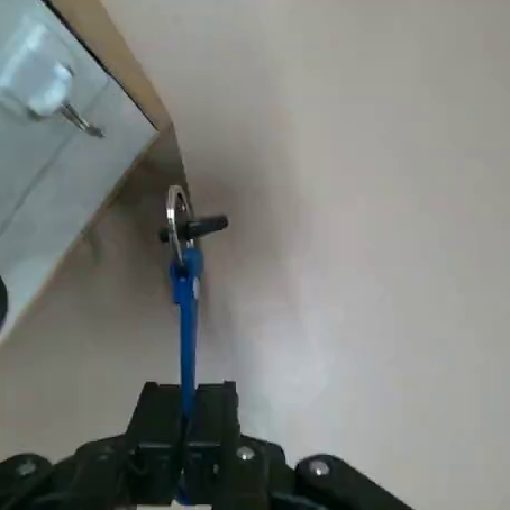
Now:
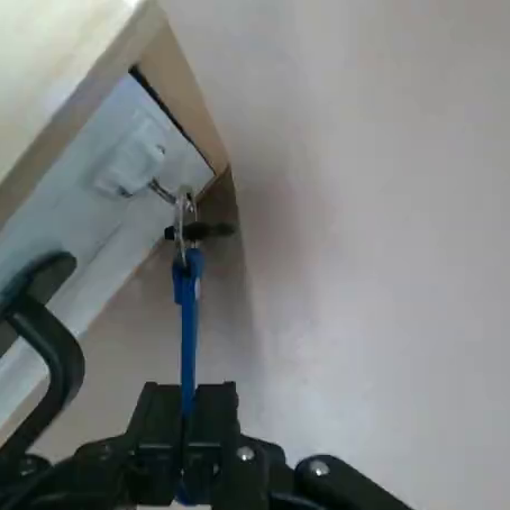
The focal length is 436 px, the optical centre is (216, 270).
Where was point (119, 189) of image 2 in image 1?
[25, 108]
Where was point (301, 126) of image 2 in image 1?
[240, 81]
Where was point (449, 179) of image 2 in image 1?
[388, 125]
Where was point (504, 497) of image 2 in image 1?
[460, 434]
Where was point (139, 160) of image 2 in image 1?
[43, 75]
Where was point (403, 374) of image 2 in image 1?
[357, 322]
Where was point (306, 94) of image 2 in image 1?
[243, 49]
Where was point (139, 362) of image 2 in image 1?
[95, 329]
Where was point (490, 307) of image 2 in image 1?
[435, 249]
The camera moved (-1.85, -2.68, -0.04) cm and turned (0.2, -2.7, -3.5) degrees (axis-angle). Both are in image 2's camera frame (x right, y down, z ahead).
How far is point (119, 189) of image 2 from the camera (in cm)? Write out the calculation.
Match in image 1: (25, 108)
Lens distortion: small
Without the rotation = (25, 108) rotated by (-0.2, 2.7, 3.5) degrees = (59, 102)
Shift in y = 102 − 189 = -87 px
Pixels from centre = 102 − 270 = -168 px
Depth = (focal length × move down − pixels from centre × move ahead) / shift = (436 × (-2.68) − (-168) × (-0.04)) / (-87) = (-1168.48 − 6.72) / (-87) = -1175.2 / (-87) = 13.5 cm
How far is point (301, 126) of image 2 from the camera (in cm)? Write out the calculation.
Match in image 1: (240, 81)
Lens distortion: small
Without the rotation = (240, 81) rotated by (-0.2, 2.7, 3.5) degrees = (272, 84)
Shift in y = 84 − 126 = -42 px
Pixels from centre = 84 − 270 = -186 px
Depth = (focal length × move down − pixels from centre × move ahead) / shift = (436 × (-2.68) − (-186) × (-0.04)) / (-42) = (-1168.48 − 7.44) / (-42) = -1175.92 / (-42) = 28.0 cm
